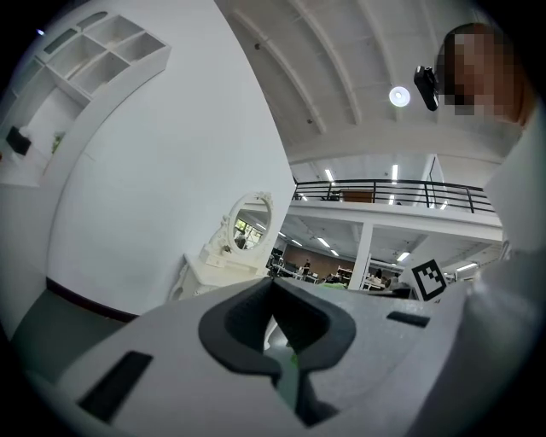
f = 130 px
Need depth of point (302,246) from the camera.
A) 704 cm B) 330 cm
A)

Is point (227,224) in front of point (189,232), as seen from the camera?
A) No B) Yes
A)

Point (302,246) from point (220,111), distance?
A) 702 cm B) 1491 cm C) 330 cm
A)

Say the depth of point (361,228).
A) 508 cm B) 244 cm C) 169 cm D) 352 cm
D)

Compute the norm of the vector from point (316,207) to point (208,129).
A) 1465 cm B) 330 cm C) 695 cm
B)

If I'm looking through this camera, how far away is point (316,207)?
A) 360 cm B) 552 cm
A)

